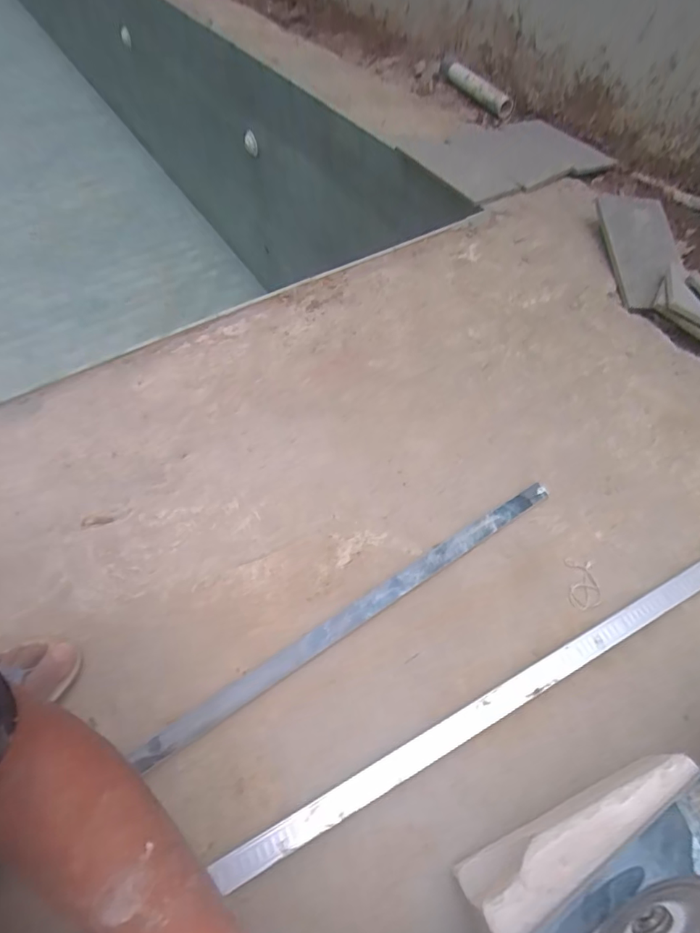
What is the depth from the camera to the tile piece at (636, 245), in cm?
102.4
